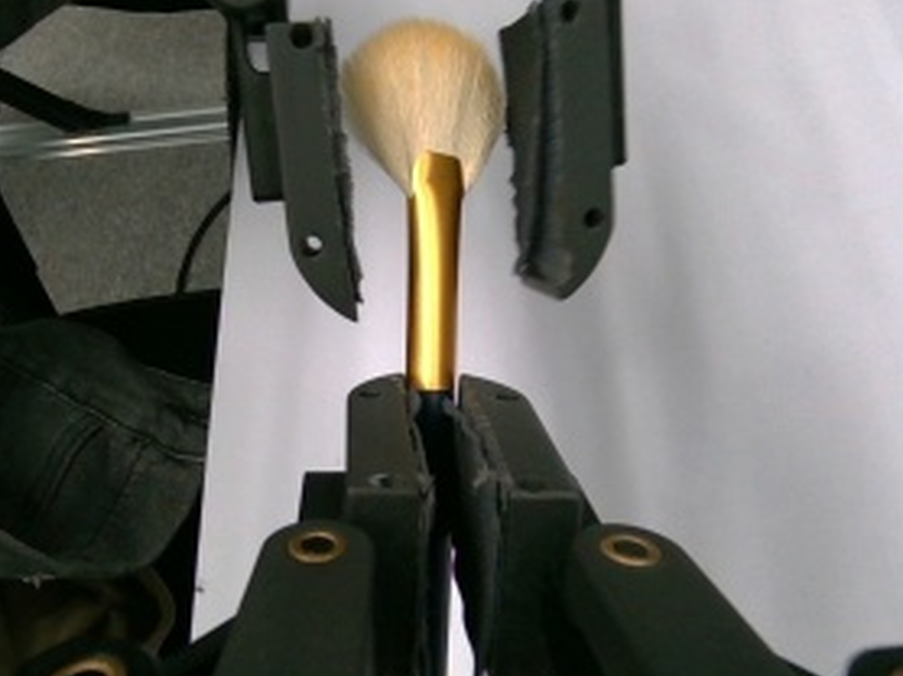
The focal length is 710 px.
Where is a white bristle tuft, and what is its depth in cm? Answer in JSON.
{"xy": [420, 79], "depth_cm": 8.5}
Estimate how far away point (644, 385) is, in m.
0.23
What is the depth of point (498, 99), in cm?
9.0
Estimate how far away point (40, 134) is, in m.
1.15
